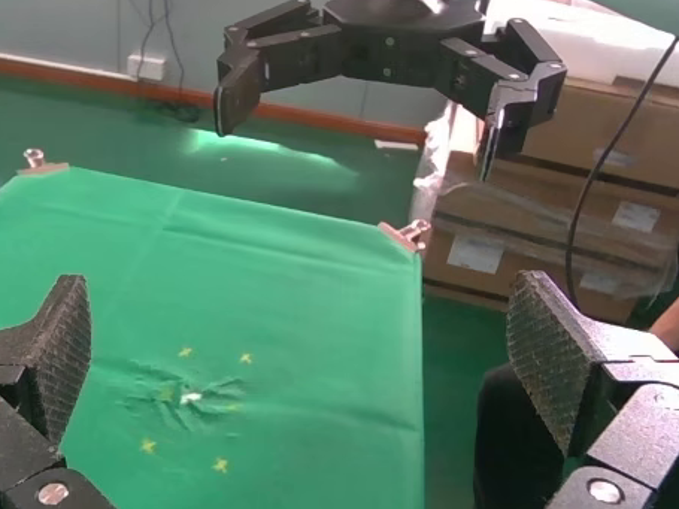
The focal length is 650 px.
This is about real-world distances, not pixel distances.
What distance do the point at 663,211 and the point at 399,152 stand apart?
1.439m

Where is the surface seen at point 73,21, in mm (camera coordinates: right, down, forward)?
(-1310, -1151, 3065)

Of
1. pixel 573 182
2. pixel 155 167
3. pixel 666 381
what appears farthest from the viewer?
pixel 155 167

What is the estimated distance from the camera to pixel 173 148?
284.1 cm

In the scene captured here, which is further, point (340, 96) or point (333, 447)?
point (340, 96)

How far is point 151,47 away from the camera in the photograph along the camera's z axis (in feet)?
10.167

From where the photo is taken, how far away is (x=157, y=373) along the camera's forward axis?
0.620 metres

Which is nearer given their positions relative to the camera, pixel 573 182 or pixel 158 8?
pixel 573 182

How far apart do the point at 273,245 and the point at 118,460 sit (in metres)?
0.382

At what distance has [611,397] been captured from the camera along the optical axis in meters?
0.122

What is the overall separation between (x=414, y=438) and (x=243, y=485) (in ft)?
0.549

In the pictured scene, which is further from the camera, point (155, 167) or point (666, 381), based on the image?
point (155, 167)

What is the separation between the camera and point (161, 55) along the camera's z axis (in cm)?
311.5

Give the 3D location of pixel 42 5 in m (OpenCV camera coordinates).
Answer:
(-1.461, -1.230, 3.039)

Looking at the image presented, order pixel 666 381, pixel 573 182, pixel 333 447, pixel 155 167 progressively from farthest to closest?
pixel 155 167 → pixel 573 182 → pixel 333 447 → pixel 666 381

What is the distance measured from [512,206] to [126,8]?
213.6 centimetres

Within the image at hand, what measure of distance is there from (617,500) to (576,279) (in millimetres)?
2031

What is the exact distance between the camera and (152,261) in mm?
773

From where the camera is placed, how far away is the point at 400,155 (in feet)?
10.075

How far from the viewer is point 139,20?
3.031m

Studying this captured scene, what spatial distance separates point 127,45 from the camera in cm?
310.7

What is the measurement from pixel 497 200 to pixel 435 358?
0.486 meters

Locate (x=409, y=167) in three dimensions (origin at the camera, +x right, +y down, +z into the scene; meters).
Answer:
(0.303, -0.389, 2.983)
